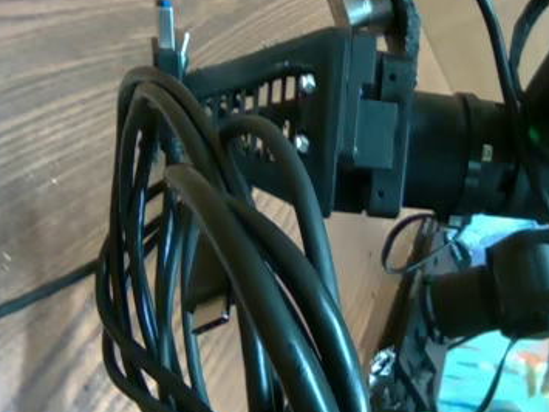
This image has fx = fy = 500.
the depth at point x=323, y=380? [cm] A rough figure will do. Approximately 7 centimetres
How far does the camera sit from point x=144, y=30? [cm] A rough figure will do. Approximately 33 centimetres
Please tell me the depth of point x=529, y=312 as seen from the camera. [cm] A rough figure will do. Approximately 37 centimetres
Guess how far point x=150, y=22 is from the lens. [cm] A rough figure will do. Approximately 34 centimetres
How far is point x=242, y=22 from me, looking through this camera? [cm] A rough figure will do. Approximately 42 centimetres
